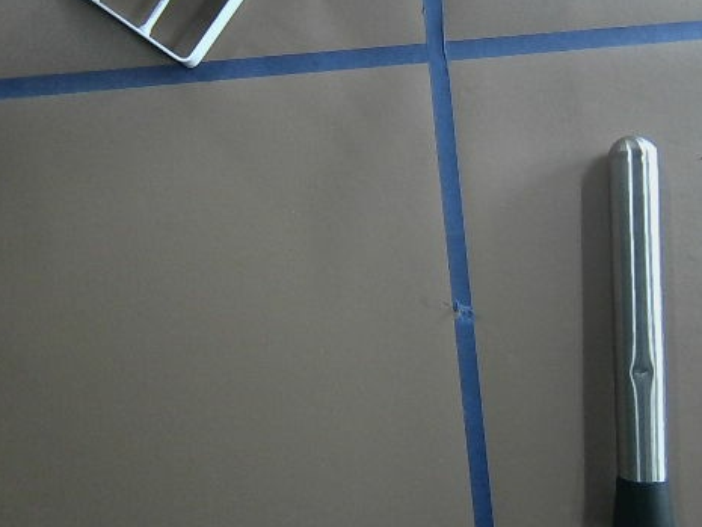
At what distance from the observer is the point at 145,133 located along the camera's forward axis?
1.153ft

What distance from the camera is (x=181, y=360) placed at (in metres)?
0.358

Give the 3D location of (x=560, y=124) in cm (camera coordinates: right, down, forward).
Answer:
(10.8, -7.1, 35.3)

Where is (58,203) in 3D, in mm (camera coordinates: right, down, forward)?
(-142, -30, 353)

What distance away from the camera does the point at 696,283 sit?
0.359 meters

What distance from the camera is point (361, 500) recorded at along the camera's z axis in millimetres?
364

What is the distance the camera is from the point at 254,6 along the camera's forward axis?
1.142 feet

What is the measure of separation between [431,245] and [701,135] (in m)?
0.154

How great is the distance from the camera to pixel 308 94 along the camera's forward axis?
351 millimetres

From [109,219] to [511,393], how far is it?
22.0cm

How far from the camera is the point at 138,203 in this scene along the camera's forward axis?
0.354 metres

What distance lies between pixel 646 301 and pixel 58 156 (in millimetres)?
298

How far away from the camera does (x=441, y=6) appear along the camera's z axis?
34.9 cm

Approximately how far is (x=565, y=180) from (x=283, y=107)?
0.487ft

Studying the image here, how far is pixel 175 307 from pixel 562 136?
214 millimetres

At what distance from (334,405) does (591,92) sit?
207mm

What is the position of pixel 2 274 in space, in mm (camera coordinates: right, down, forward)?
(-169, 5, 355)

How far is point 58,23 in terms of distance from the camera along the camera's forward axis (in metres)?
0.348
